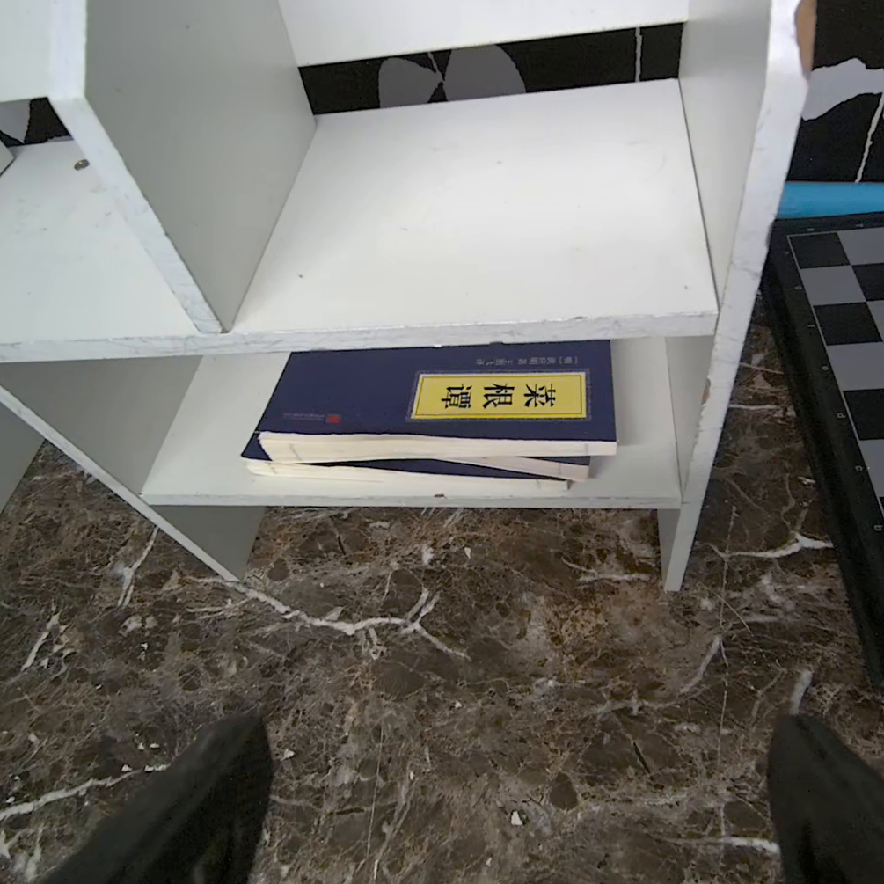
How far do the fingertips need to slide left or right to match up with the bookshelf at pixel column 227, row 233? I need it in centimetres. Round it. 11 cm left
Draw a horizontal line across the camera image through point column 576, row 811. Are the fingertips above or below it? above
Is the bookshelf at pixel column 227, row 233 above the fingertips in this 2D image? yes
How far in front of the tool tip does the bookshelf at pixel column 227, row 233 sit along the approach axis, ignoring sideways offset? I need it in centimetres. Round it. 17 cm
